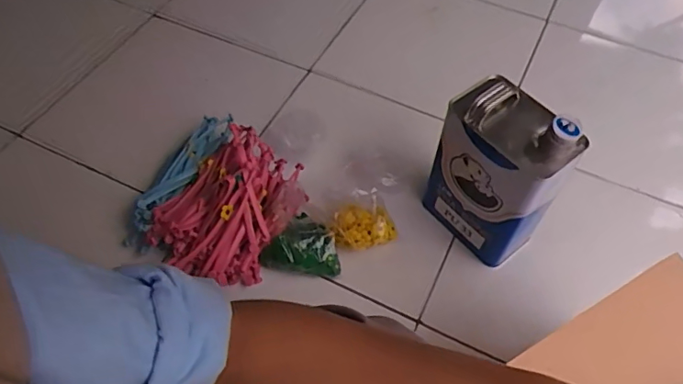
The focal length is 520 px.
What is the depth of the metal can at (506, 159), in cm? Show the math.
Endpoints: (536, 99), (450, 231)
True span ≈ 23.4 cm
Span in the image = √((536 − 450)² + (231 − 99)²) = 158 px
Distance = focal length × true span / span in the image = 520 × 23.4 / 158 = 77.0 cm
